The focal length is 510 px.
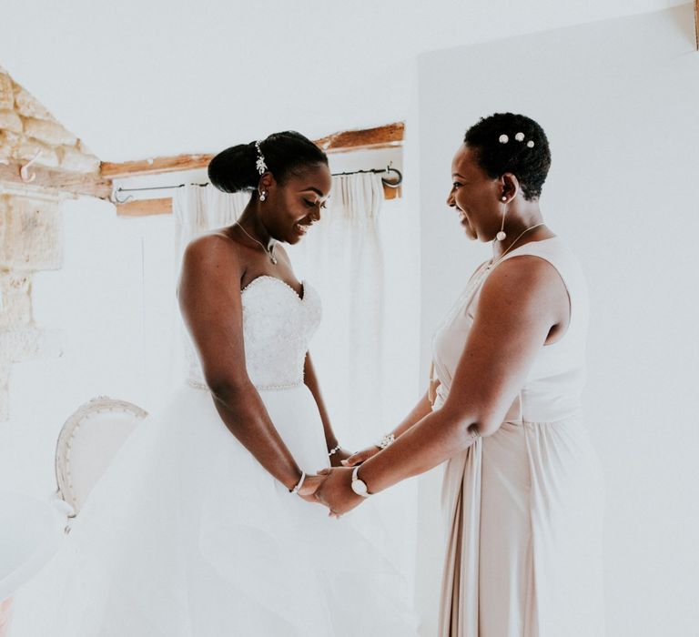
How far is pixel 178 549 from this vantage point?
1.14 meters

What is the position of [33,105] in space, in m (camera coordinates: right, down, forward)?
(-1.46, -0.99, 2.34)

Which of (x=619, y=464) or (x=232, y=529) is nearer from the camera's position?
(x=232, y=529)

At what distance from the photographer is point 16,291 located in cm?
223

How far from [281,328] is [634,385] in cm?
116

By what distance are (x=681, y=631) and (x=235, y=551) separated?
1498 mm

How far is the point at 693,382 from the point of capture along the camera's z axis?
1602 millimetres

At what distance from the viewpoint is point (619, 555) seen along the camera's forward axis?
167 centimetres

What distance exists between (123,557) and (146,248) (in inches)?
89.2

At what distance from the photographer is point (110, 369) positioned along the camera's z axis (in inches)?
112

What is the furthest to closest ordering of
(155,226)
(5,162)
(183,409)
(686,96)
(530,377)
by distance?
1. (155,226)
2. (5,162)
3. (686,96)
4. (183,409)
5. (530,377)

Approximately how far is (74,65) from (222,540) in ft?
6.62

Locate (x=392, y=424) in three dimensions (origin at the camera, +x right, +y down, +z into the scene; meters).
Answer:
(0.20, 0.48, 2.29)

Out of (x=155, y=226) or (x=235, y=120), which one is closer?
(x=235, y=120)

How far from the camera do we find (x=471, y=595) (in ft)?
3.57

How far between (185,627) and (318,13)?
72.1 inches

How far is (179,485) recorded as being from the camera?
121cm

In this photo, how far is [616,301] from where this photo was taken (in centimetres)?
164

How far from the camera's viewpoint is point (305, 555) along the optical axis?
121cm

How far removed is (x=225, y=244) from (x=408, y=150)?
1132mm

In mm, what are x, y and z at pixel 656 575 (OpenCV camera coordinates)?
(997, 835, 1644)

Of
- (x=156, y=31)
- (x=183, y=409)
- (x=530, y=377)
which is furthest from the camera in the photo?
(x=156, y=31)

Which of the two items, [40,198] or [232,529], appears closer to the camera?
[232,529]
